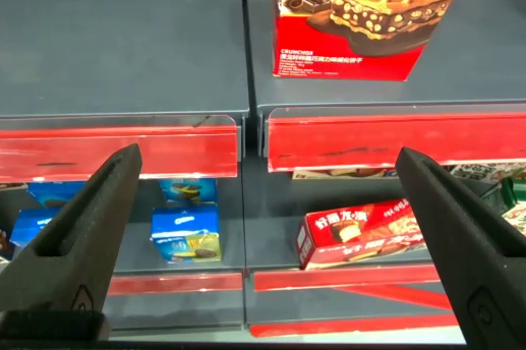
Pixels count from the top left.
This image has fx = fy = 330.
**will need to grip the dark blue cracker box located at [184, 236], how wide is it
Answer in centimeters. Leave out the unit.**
10

